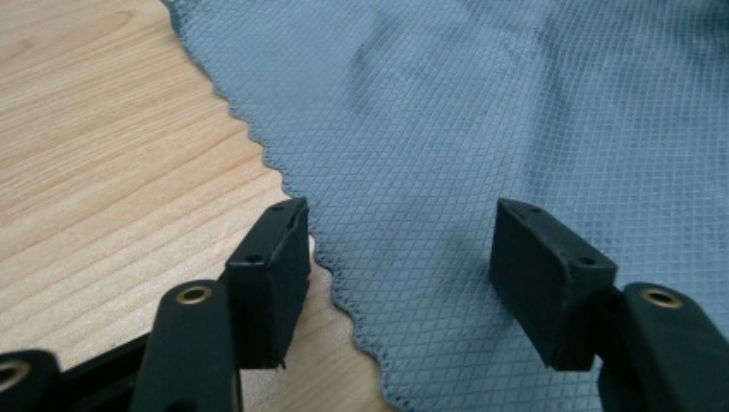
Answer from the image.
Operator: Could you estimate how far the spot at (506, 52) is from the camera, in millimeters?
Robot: 153 millimeters.
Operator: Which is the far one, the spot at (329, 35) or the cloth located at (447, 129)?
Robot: The spot at (329, 35).
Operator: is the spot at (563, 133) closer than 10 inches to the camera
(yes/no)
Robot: Yes.
